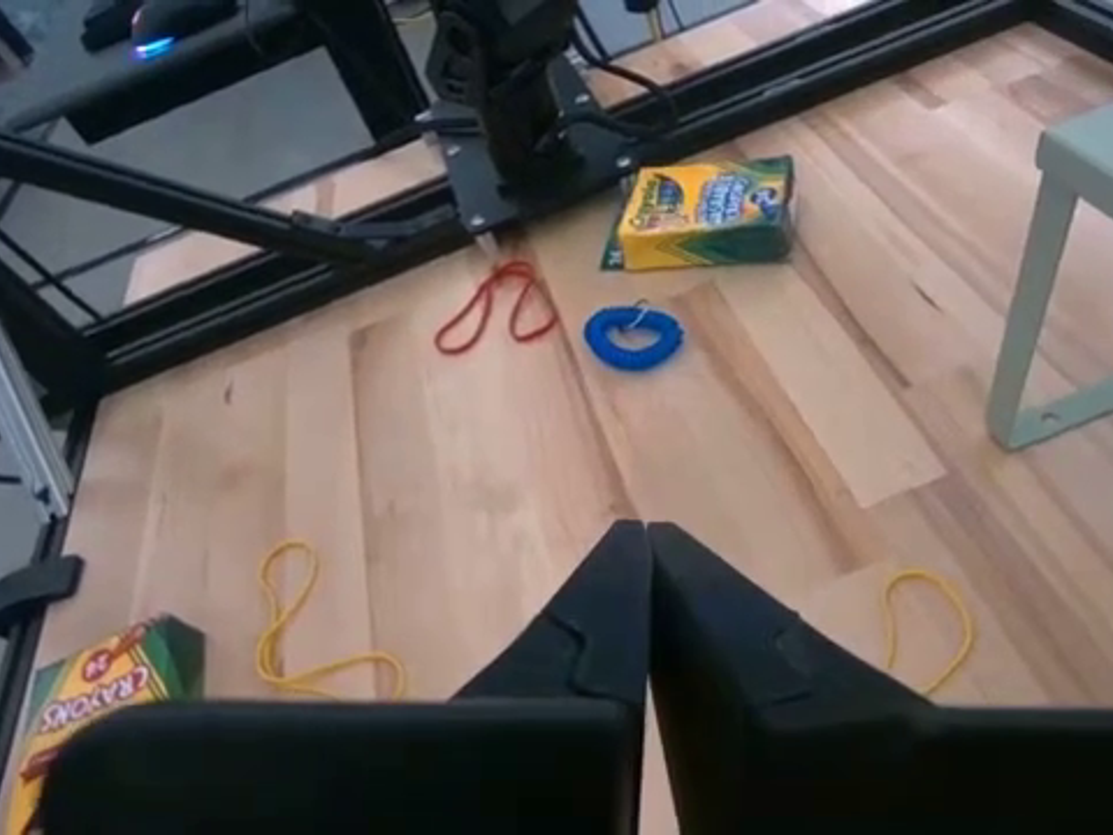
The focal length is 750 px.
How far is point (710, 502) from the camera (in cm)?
35.4
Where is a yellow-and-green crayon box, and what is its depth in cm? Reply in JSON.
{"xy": [708, 212], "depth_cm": 45.6}
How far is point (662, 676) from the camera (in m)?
0.089
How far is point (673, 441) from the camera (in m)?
0.382
